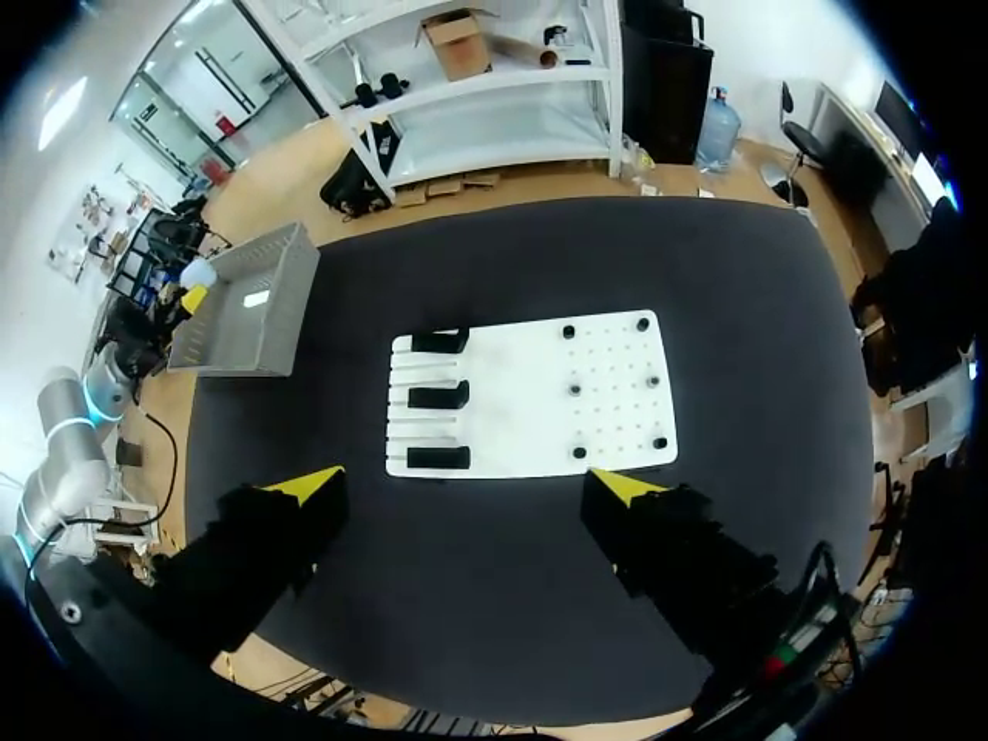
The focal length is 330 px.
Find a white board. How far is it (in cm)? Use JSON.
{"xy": [522, 423], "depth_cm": 31.0}
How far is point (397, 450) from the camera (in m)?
0.333
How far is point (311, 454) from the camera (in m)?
0.362
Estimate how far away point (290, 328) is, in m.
0.412
